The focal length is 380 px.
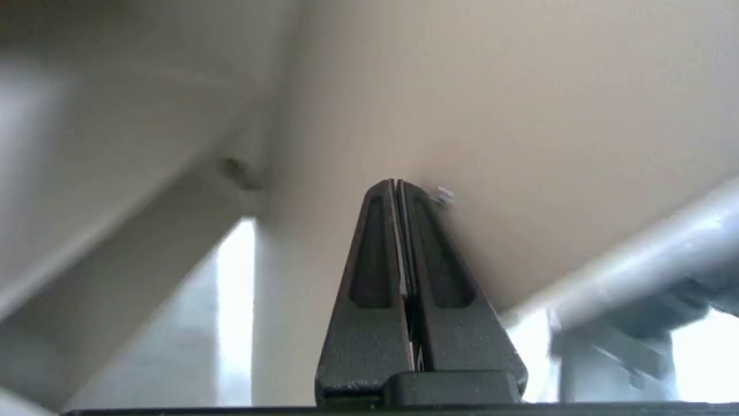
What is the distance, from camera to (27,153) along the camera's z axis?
332 millimetres

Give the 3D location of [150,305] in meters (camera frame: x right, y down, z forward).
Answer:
(-0.321, 0.138, 0.553)

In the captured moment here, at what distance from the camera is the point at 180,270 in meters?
0.595

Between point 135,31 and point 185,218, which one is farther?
point 185,218

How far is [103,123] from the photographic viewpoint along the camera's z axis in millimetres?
378

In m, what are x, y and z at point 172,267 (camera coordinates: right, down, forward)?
(-0.309, 0.087, 0.593)

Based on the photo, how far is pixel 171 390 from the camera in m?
0.621

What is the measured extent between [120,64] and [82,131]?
10.8 cm

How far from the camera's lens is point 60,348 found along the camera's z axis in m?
0.477

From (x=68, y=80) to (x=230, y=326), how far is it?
47.1 centimetres

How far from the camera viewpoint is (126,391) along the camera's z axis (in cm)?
59.5

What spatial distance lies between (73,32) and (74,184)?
0.211 m

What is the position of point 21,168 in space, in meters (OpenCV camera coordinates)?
(-0.300, -0.038, 0.323)

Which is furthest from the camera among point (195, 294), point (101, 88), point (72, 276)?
point (195, 294)

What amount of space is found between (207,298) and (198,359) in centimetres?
11.0

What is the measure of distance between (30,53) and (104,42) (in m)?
0.071

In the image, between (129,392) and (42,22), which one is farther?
(129,392)

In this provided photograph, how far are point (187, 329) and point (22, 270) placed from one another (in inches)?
16.96

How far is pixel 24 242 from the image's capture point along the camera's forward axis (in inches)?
11.63

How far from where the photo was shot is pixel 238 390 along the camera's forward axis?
2.169ft

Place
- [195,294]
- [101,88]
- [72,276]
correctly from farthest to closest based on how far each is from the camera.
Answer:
[195,294], [72,276], [101,88]

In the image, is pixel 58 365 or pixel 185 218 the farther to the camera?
pixel 185 218

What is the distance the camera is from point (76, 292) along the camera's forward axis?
0.517m
